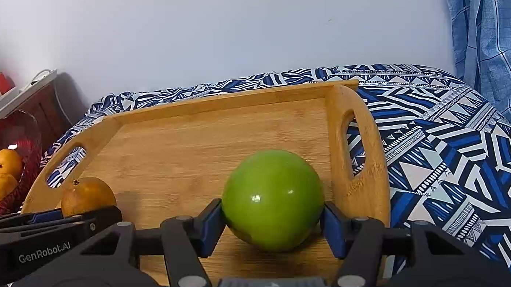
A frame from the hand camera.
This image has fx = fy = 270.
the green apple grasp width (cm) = 4.9
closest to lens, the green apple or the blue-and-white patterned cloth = green apple
